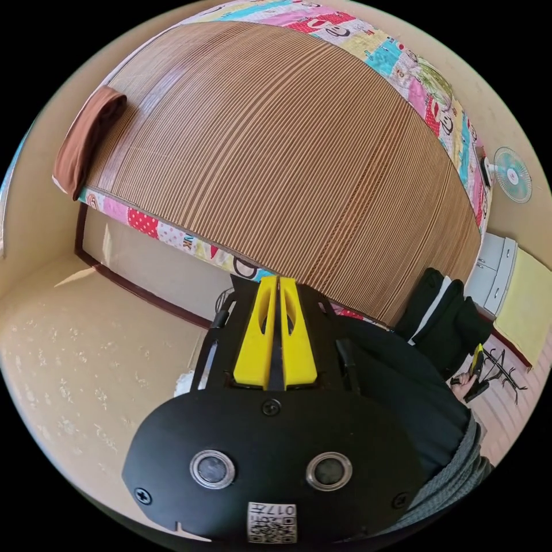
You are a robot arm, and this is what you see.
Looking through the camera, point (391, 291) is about 44.4 centimeters away.
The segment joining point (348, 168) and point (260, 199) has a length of 21.9 centimeters.
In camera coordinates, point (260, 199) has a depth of 30.6 centimeters.
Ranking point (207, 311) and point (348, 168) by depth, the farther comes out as point (207, 311).
